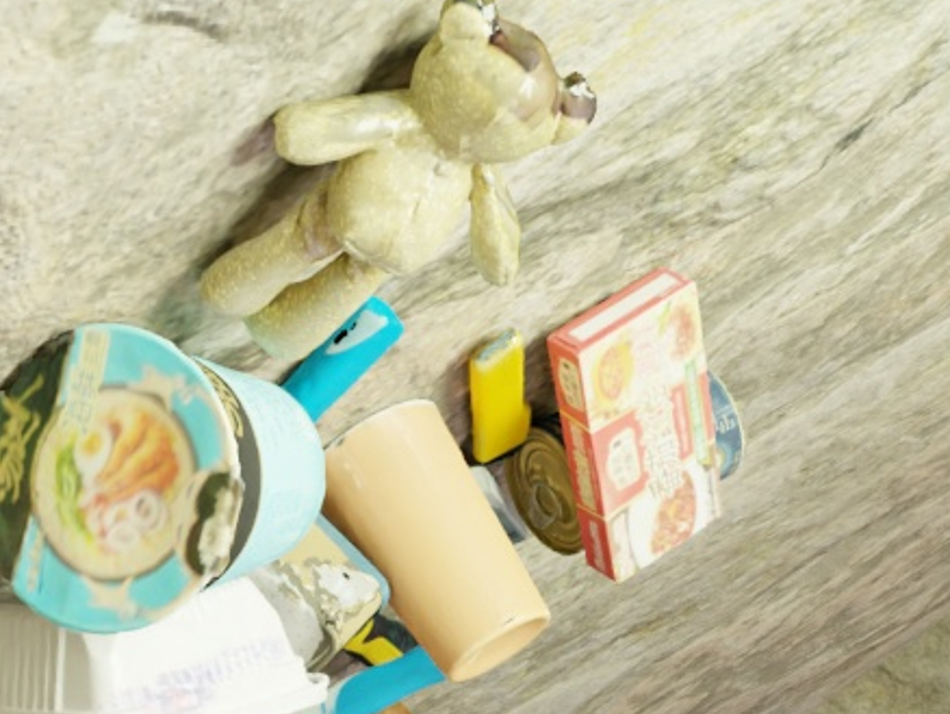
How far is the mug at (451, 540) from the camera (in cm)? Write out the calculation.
Opposite edges: (360, 422), (495, 666)
Real span ≈ 13.6 cm
Apparent span = √((495 − 360)² + (666 − 422)²) = 279 px
Focal length ≈ 1990 px
Depth = focal length × real span ÷ apparent span = 1990 × 13.6 ÷ 279 = 97.0 cm
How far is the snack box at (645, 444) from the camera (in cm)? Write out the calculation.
Opposite edges: (619, 290), (661, 557)
Real span ≈ 13.7 cm
Apparent span = √((661 − 619)² + (557 − 290)²) = 270 px
Depth = focal length × real span ÷ apparent span = 1990 × 13.7 ÷ 270 = 101.0 cm
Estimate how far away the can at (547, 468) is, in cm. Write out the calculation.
Opposite edges: (500, 514), (733, 399)
Real span ≈ 14.2 cm
Apparent span = √((733 − 500)² + (514 − 399)²) = 260 px
Depth = focal length × real span ÷ apparent span = 1990 × 14.2 ÷ 260 = 108.7 cm
